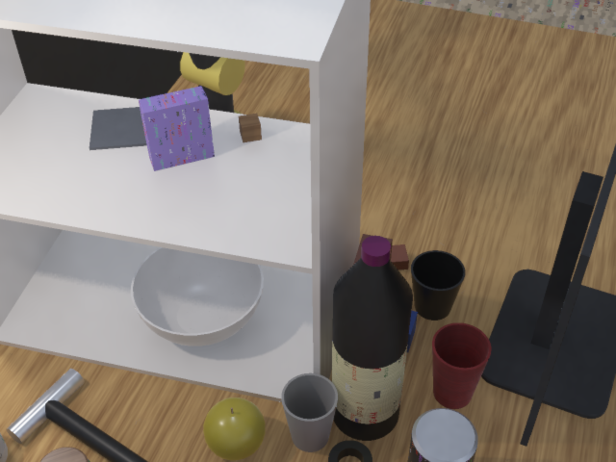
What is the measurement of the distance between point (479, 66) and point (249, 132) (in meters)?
0.747

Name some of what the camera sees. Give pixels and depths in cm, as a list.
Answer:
- hammer (69, 421): 105.8 cm
- bowl (195, 295): 121.7 cm

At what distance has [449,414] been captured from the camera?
96.0cm

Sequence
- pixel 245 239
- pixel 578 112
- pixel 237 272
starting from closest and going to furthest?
pixel 245 239, pixel 237 272, pixel 578 112

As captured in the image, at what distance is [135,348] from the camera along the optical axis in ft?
3.794

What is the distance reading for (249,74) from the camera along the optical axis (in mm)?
1629

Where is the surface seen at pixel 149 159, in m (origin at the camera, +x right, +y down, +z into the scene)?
(-0.195, -0.088, 1.033)

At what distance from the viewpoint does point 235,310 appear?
119.4 centimetres

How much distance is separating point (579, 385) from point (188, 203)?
1.853 feet

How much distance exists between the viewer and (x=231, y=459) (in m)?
1.018

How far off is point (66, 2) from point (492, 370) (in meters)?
0.705

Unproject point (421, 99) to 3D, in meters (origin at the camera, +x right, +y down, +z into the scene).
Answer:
(0.211, -0.245, 1.565)

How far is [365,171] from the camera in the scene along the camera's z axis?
142.4cm

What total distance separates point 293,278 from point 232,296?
96 mm

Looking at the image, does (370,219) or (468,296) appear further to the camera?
(370,219)

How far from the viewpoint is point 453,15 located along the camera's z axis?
177.0 centimetres

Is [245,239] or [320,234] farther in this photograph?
[245,239]

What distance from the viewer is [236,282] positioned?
121.2 centimetres
